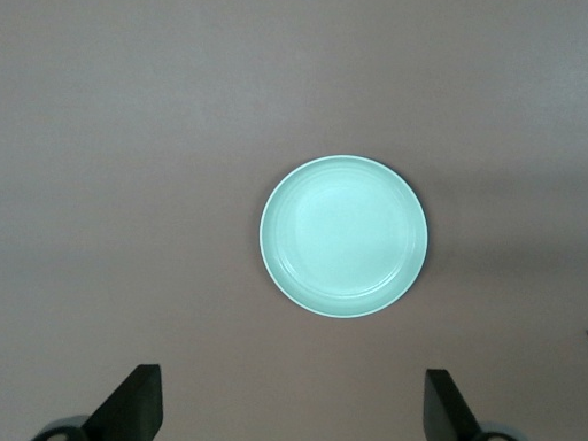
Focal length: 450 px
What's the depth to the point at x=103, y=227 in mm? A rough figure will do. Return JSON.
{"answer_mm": 595}

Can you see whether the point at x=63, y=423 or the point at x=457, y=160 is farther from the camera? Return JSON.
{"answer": "point at x=63, y=423"}

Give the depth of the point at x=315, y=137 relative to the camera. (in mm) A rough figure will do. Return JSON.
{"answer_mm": 536}

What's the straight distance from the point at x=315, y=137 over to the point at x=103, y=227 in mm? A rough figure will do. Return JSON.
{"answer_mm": 300}

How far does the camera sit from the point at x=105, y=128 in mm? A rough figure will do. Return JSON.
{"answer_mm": 569}

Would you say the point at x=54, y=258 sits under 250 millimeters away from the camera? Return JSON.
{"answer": false}

